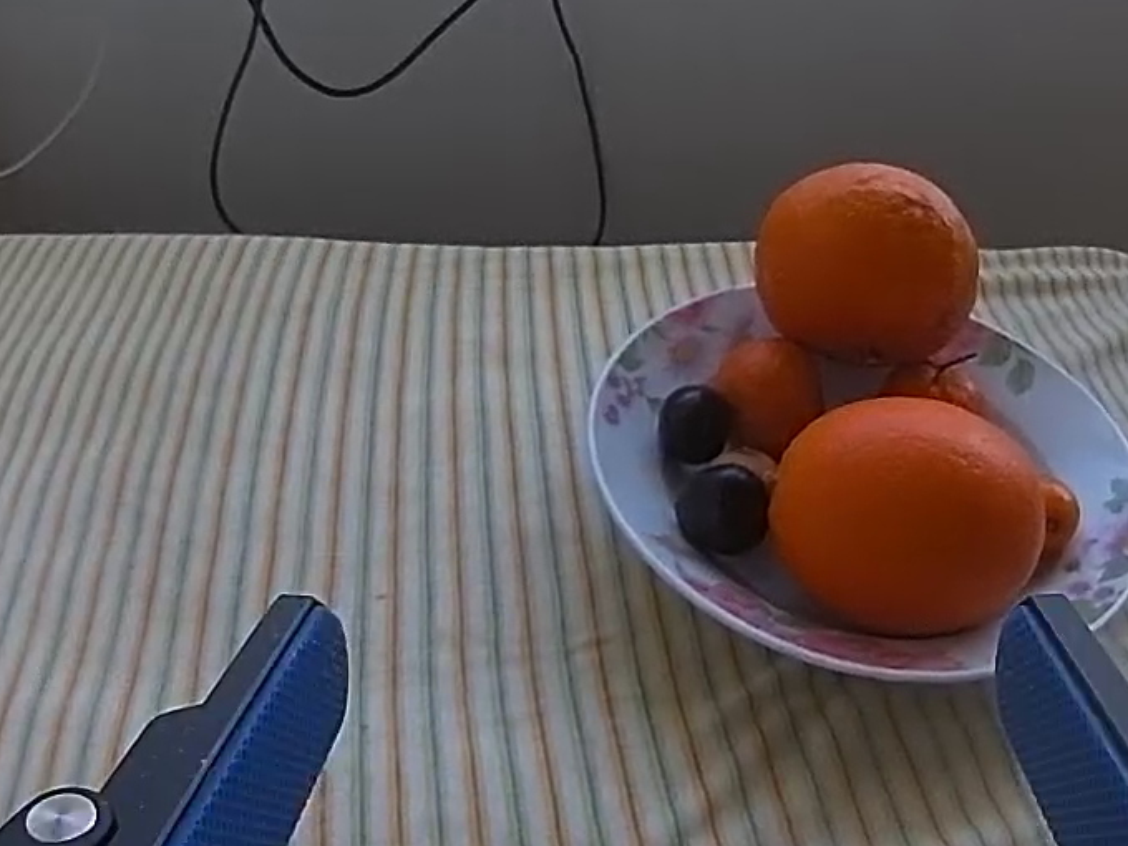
I'm curious how wide the dimpled large orange located at (861, 247) is. Tell me briefly.
Answer: The width across the dimpled large orange located at (861, 247) works out to 7.0cm.
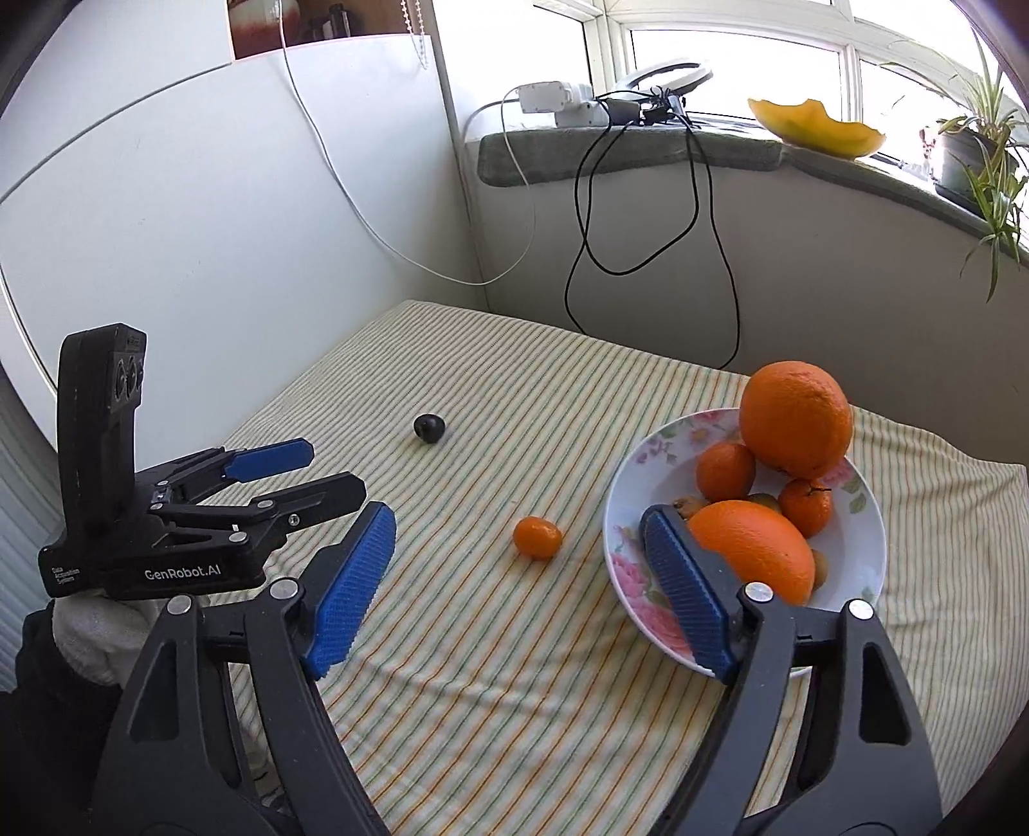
I'm curious how wide the small orange located at (537, 538) is. Tell me briefly.
Answer: The width across the small orange located at (537, 538) works out to 2.9cm.
